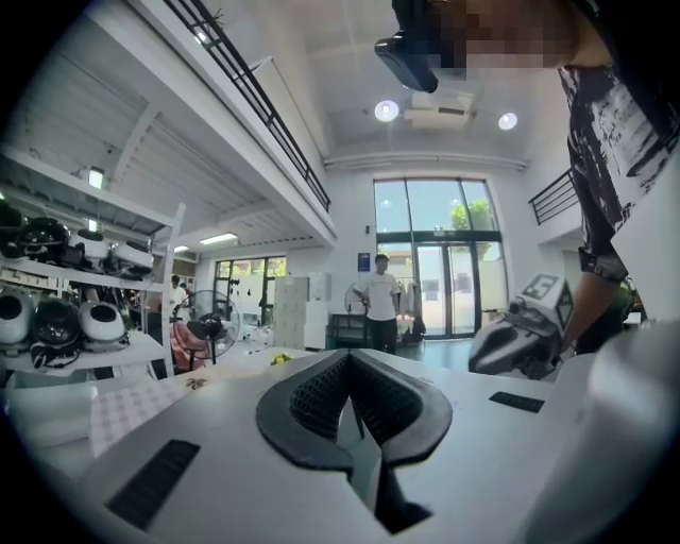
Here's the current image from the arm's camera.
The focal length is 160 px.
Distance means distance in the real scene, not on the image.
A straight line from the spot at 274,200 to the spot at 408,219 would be 344 cm long.
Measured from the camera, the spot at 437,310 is 366 cm away.
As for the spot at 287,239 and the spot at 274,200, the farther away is the spot at 287,239.
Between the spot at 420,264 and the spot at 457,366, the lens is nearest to the spot at 457,366.
